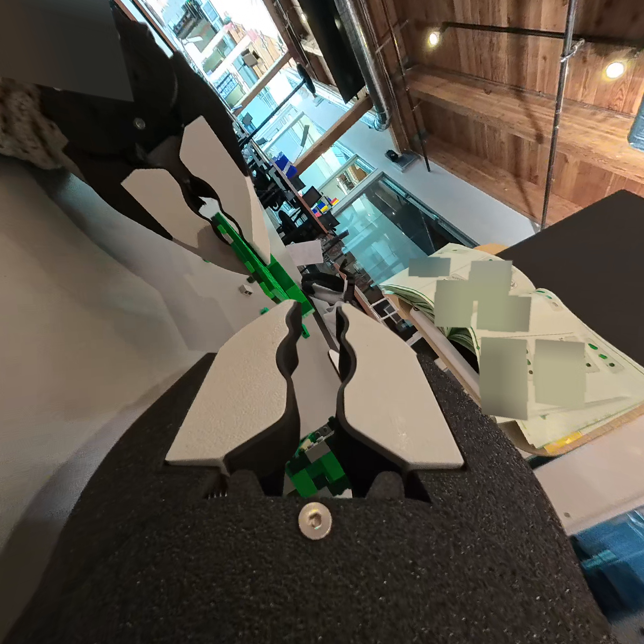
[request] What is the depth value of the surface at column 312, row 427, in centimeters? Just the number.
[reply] 27.7
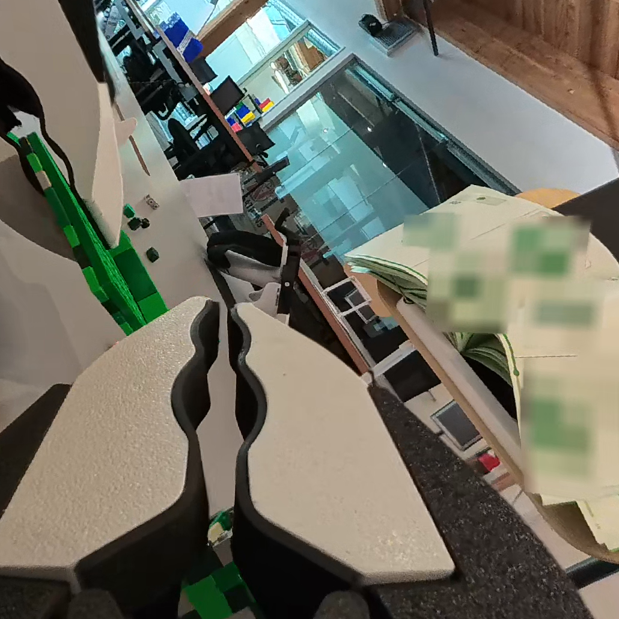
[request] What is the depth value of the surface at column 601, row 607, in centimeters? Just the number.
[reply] 314.0
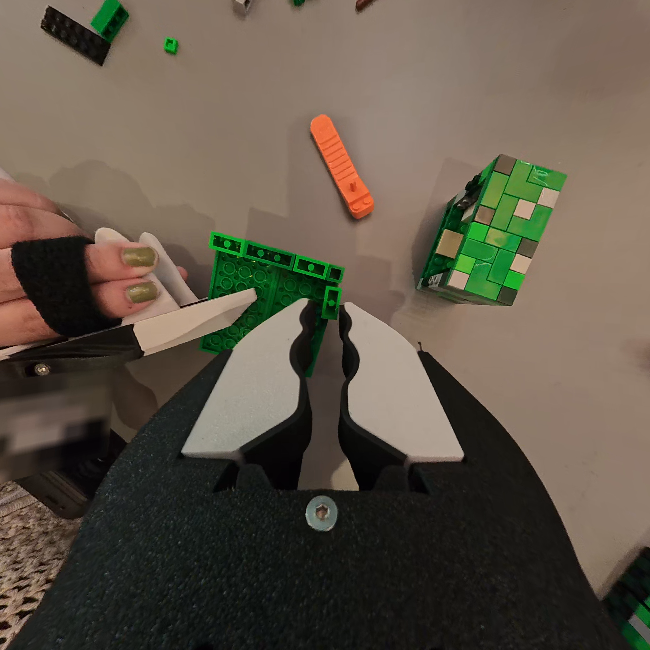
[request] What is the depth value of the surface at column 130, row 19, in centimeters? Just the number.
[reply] 19.2
